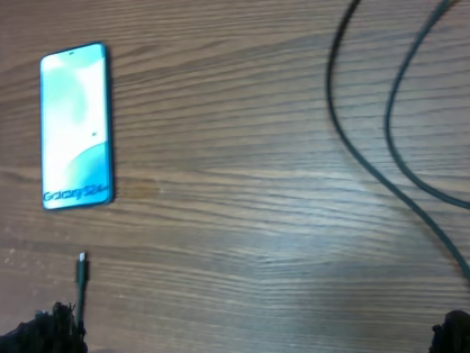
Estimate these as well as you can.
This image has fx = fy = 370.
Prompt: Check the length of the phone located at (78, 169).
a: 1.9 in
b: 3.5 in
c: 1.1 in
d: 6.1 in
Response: d

